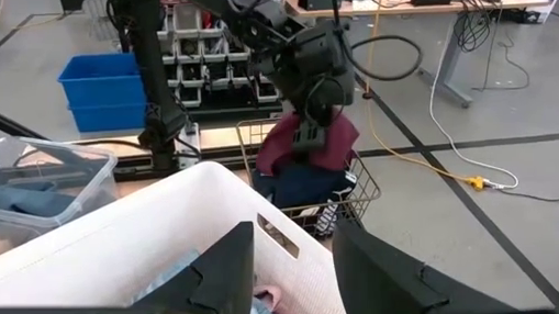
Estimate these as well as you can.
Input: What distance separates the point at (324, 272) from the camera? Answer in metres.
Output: 0.419 metres
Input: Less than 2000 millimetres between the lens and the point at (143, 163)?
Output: yes
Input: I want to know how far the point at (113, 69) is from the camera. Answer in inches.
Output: 105.0 inches
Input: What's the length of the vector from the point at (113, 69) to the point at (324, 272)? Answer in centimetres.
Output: 272.7 centimetres
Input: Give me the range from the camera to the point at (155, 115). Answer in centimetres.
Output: 70.9 centimetres
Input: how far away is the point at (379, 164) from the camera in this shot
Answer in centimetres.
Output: 243.2 centimetres
